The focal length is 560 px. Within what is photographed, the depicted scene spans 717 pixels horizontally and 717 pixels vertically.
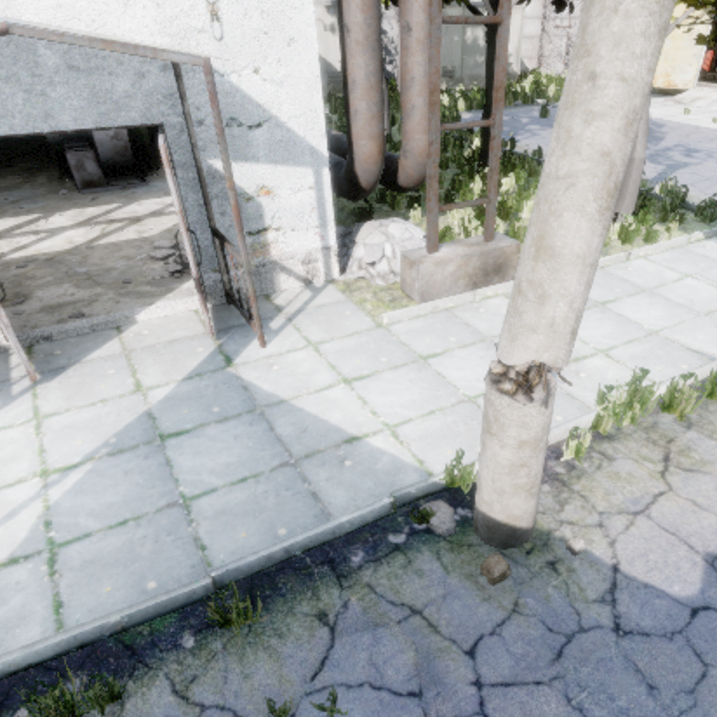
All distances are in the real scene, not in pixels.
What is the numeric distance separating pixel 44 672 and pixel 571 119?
455 centimetres

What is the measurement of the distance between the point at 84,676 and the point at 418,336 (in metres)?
5.03

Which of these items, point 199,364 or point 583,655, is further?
point 199,364

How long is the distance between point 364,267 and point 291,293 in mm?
1249

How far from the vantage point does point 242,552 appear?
4372mm

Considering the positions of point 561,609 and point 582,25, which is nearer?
point 582,25

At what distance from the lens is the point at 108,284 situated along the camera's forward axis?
29.4ft

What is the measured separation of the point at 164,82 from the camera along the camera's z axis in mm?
7084

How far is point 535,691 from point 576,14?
39463mm

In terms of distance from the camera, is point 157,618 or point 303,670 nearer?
point 303,670

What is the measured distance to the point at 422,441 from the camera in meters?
5.40

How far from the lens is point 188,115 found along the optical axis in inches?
283

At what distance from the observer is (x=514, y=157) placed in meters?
14.7

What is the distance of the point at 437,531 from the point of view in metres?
4.34

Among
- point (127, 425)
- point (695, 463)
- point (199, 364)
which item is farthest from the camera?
point (199, 364)

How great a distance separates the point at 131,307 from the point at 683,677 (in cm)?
770

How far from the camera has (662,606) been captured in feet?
11.7

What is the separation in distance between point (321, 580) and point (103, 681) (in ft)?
4.85

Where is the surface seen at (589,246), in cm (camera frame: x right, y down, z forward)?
(129, -61, 303)

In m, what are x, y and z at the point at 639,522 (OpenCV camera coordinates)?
(2.34, 1.37, 4.24)

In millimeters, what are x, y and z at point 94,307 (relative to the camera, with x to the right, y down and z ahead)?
(-3506, -619, 8282)

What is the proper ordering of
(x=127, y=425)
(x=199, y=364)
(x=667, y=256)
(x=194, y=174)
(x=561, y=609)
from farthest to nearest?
(x=667, y=256) > (x=194, y=174) > (x=199, y=364) > (x=127, y=425) > (x=561, y=609)

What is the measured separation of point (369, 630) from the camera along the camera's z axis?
3.54m
